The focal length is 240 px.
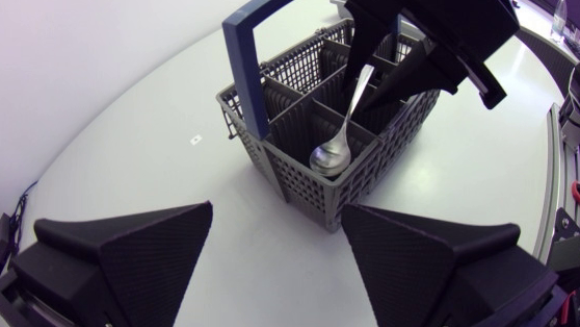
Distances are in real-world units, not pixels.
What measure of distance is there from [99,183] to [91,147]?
0.146 m

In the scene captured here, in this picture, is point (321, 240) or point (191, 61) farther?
point (191, 61)

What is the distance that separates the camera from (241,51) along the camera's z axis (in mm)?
119

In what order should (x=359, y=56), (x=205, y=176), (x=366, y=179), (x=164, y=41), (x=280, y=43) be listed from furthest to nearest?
1. (x=164, y=41)
2. (x=280, y=43)
3. (x=205, y=176)
4. (x=366, y=179)
5. (x=359, y=56)

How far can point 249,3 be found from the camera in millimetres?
113

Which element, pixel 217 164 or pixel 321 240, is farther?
pixel 217 164

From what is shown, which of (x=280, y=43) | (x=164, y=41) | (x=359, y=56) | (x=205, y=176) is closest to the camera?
(x=359, y=56)

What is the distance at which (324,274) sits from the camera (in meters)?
0.220

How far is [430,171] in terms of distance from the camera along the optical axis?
0.856 ft

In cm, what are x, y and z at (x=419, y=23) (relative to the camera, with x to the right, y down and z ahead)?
(7.8, -8.1, 10.6)

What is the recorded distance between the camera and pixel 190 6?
0.522 meters

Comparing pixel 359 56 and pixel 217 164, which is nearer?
pixel 359 56

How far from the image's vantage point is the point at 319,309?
0.200 m

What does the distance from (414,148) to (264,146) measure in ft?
0.702

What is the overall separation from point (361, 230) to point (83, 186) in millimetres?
513

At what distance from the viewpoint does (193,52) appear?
549mm

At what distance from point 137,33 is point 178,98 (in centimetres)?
27.5

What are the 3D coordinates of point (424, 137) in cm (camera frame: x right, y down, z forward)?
(18.8, -3.3, 28.9)

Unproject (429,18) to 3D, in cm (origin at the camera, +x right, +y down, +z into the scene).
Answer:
(8.2, -8.1, 9.8)

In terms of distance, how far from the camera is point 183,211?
0.078m

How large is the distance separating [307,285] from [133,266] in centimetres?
20.1

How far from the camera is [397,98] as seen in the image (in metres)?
0.150

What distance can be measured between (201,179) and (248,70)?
0.219 meters
